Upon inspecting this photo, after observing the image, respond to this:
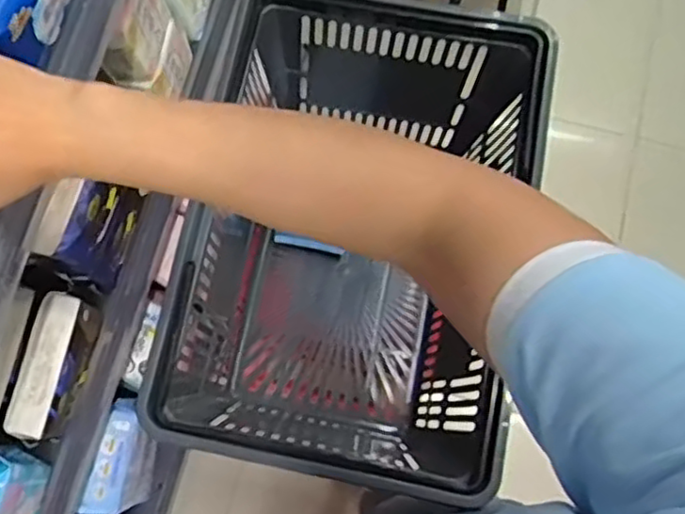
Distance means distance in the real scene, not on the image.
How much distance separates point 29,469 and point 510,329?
0.611m

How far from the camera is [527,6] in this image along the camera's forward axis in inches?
60.13

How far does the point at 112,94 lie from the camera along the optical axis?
1.098ft

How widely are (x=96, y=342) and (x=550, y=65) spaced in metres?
0.559

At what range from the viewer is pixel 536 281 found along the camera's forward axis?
0.948ft

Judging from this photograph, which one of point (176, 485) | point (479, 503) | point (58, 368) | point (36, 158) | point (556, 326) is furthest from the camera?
point (176, 485)

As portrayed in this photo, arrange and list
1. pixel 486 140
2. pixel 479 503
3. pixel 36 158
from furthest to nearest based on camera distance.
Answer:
pixel 486 140
pixel 479 503
pixel 36 158

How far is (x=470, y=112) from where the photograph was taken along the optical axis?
2.697 ft

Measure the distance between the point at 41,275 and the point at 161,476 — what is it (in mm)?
520

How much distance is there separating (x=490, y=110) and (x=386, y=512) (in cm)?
46.8

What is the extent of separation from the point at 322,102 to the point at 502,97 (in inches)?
8.44

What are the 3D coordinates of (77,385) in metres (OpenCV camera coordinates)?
(-0.297, 0.144, 0.747)

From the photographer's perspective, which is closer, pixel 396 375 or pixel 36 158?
pixel 36 158

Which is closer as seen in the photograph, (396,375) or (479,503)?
(479,503)

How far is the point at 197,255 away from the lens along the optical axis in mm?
642

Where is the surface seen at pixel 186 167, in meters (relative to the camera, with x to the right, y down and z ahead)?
(-0.079, -0.045, 0.340)

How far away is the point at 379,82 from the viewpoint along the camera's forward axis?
806 mm

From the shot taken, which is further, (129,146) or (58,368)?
(58,368)

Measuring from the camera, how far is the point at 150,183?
344mm

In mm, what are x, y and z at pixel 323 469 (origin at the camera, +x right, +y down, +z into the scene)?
(-17, 185, 599)

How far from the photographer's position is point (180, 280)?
62.0 cm

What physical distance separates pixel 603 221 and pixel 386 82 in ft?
3.834

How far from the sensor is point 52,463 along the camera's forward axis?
743 millimetres
